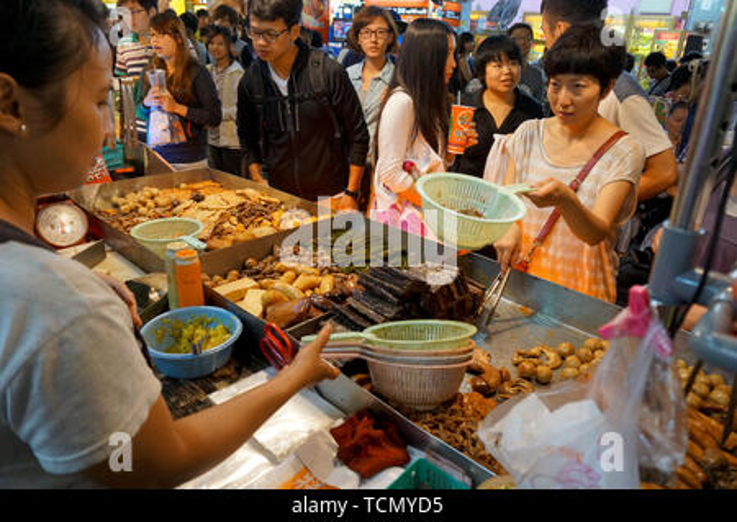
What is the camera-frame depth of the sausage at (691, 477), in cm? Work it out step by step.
Edge pixels: (677, 472), (702, 487)
Actual size across the view ≈ 5.7 cm
Apparent size = √((702 - 677)² + (487 - 472)²) = 29 px
Focal length ≈ 480 px
Distance = focal length · actual size / apparent size = 480 · 5.7 / 29 = 94.3 cm
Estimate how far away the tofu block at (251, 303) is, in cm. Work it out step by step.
Edge pixels: (256, 288), (256, 317)
Actual size across the view ≈ 12.3 cm
Apparent size = 317 - 288 = 29 px
Distance = focal length · actual size / apparent size = 480 · 12.3 / 29 = 203.6 cm
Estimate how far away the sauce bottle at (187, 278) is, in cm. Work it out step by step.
Edge pixels: (186, 249), (191, 306)
Actual size across the view ≈ 22.8 cm
Apparent size = √((191 - 186)² + (306 - 249)²) = 57 px
Distance = focal length · actual size / apparent size = 480 · 22.8 / 57 = 192.0 cm
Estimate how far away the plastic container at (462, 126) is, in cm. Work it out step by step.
Edge pixels: (463, 105), (459, 154)
Actual size across the view ≈ 30.2 cm
Apparent size = √((463 - 459)² + (154 - 105)²) = 49 px
Distance = focal length · actual size / apparent size = 480 · 30.2 / 49 = 295.8 cm
